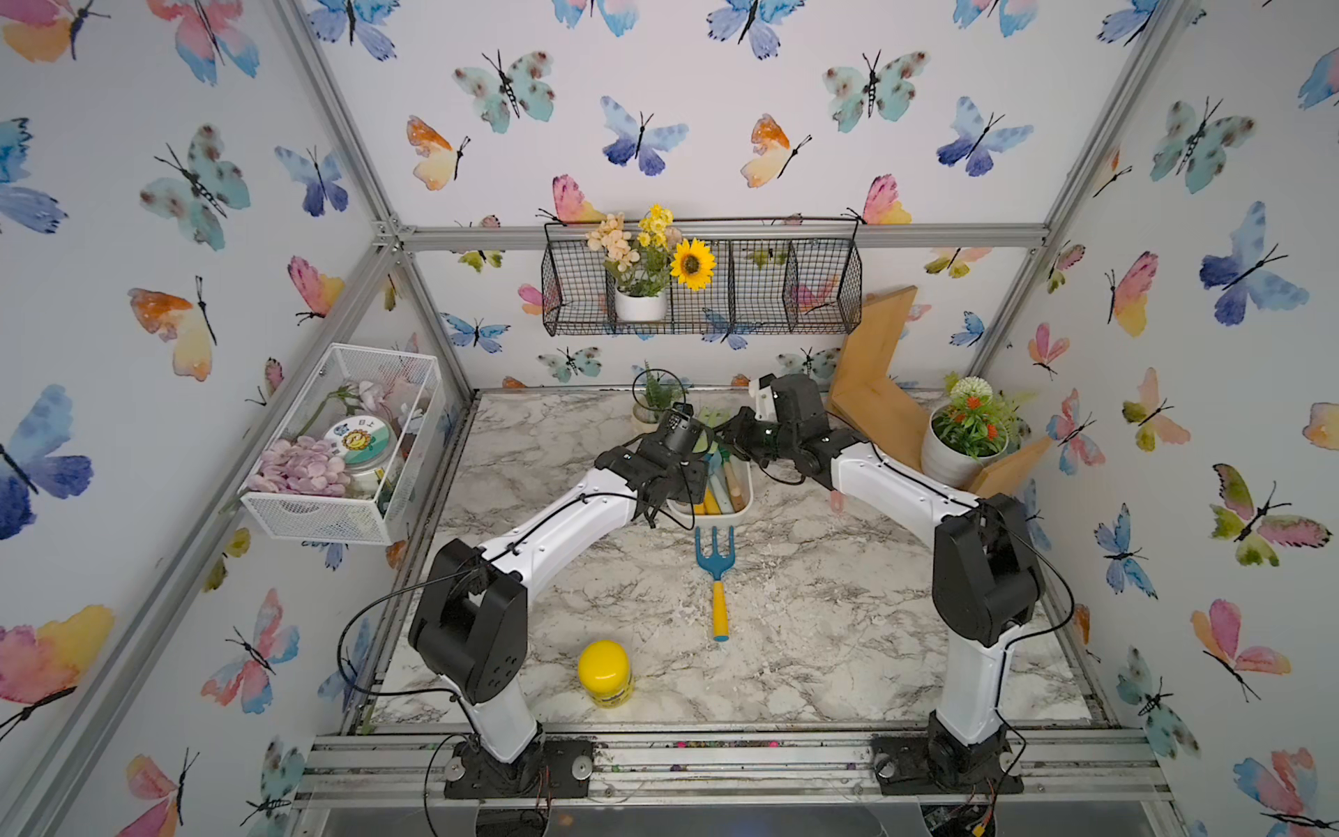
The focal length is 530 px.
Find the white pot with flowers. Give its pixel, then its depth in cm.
(639, 261), 87.5 cm
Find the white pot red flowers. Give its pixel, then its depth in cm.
(975, 427), 84.1 cm
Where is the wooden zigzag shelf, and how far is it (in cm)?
(891, 416), 108.9 cm
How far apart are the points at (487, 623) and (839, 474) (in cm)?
43.8
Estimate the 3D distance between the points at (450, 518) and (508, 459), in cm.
16.7
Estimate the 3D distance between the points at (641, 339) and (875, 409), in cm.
52.8
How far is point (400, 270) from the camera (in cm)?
99.1
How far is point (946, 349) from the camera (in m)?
1.17
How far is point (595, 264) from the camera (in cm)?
87.9
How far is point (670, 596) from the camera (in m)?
0.92
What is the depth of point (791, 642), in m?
0.87
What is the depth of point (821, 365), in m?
1.22
